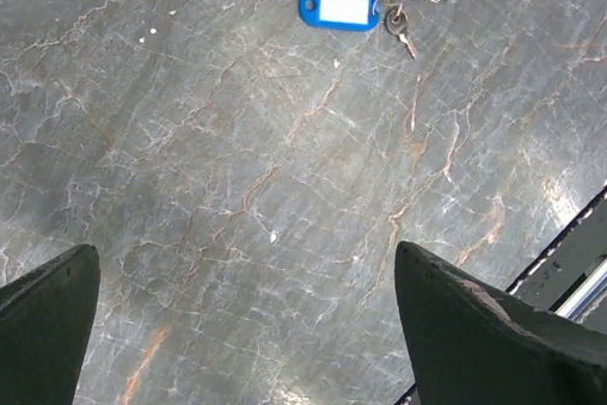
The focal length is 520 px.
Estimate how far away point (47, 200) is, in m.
0.260
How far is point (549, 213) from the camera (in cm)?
36.7
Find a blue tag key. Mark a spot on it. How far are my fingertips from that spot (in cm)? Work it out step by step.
Where the fingertips would meet: pixel (243, 251), depth ≈ 14.9 cm
Blue tag key: pixel (336, 8), depth ≈ 27.3 cm
Ahead = object depth - fingertip depth = 27.3 - 14.9 = 12.4 cm
Right of the fingertips ≈ 4.7 cm
Down from the fingertips ≈ -11.3 cm
Straight-line distance = sqrt(ahead^2 + right^2 + down^2) = sqrt(12.4^2 + 4.7^2 + (-11.3)^2) = 17.4 cm
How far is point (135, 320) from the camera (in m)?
0.287
